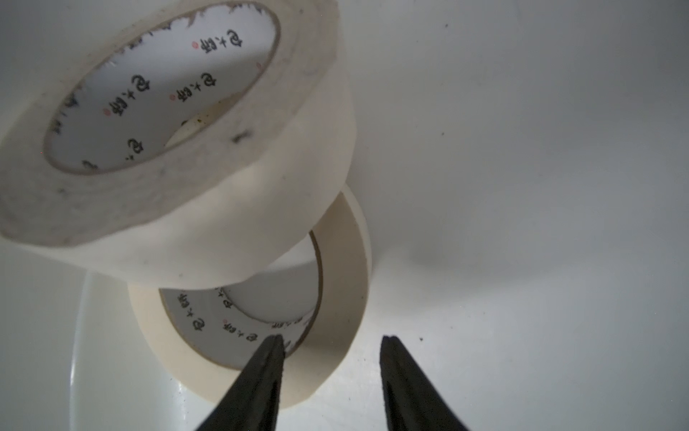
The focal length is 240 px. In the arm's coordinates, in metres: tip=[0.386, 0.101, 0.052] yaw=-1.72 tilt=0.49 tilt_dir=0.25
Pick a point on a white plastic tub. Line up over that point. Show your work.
White plastic tub: pixel (522, 187)
Where the gripper would land: (339, 342)
Offset right in the picture ~ 0.083 m
Offset up in the picture ~ 0.062 m
Picture right, in the arm's axes = (cos(yaw), sin(yaw)) = (cos(-1.72), sin(-1.72)) = (-0.149, -0.989)
Picture up, in the arm's axes = (-sin(yaw), cos(yaw)) = (0.989, -0.149)
Move = offset right * picture right + offset up * picture up = 0.083 * (-0.149, -0.989) + 0.062 * (0.989, -0.149) = (0.049, -0.091) m
New position = tip + move = (0.386, 0.101) + (0.049, -0.091) = (0.435, 0.010) m
Length of the move = sqrt(0.049**2 + (-0.091)**2) = 0.103 m
Lined up to begin with (within 0.02 m)? 0.103 >= 0.02, so no
